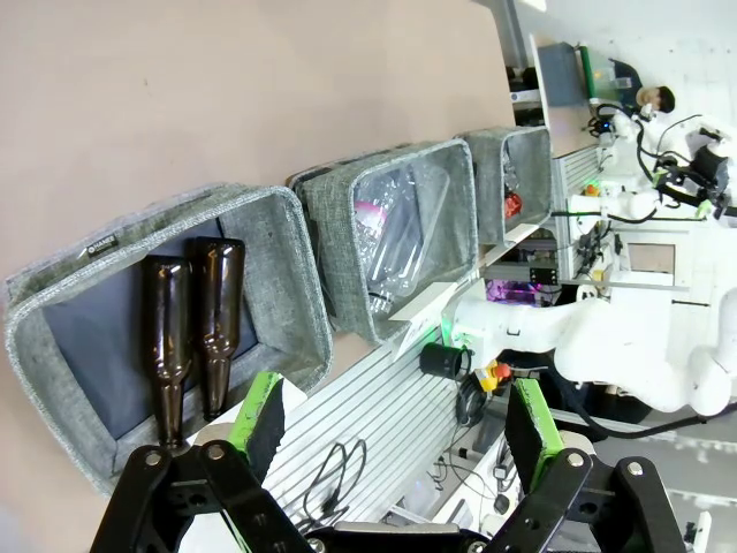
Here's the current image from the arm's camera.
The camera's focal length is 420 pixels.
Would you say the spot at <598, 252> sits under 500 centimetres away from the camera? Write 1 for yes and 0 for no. 1
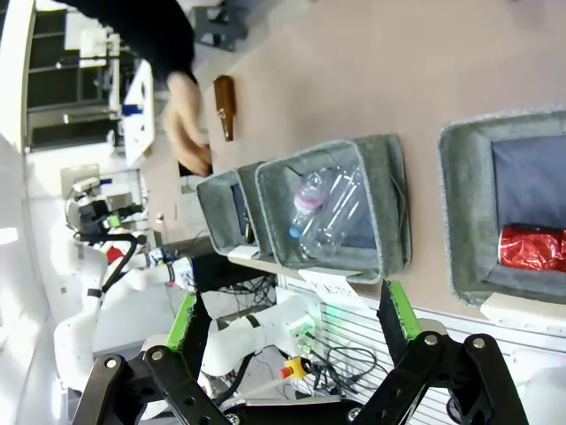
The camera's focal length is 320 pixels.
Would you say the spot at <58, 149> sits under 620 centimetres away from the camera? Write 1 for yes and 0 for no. 1
